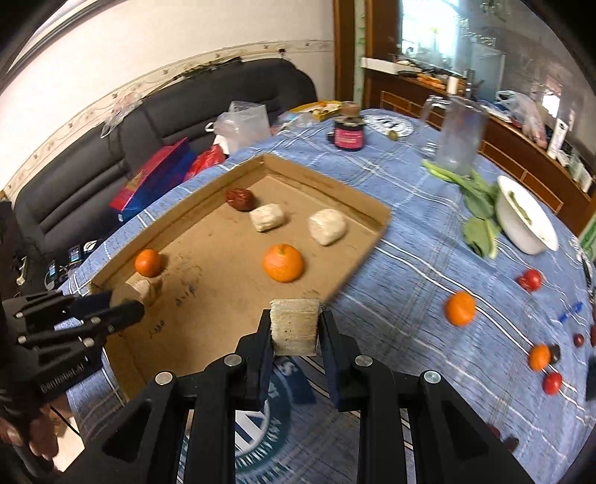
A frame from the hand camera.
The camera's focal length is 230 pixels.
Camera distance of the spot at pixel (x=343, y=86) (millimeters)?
~1114 millimeters
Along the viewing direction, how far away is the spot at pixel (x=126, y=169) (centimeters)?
~77 centimeters
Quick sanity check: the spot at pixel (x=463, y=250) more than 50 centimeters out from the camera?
no
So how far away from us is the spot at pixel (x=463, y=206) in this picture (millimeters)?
~273 millimeters
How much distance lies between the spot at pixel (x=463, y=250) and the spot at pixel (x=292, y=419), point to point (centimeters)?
~25 centimeters
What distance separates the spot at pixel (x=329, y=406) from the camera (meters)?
~0.15 meters
